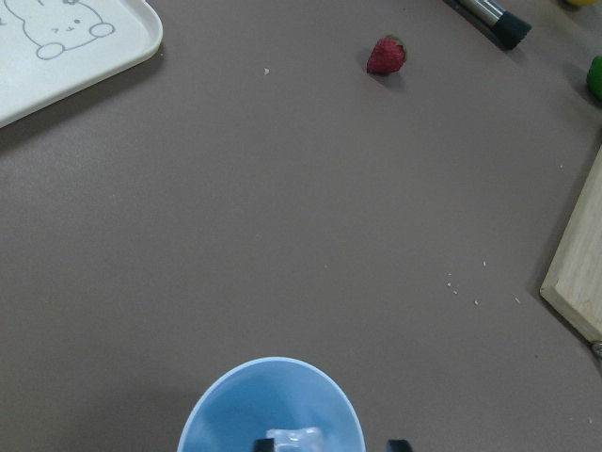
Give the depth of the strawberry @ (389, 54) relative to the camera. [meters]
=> About 0.391 meters from the camera.
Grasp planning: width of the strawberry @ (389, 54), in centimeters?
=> It measures about 3.0 centimeters.
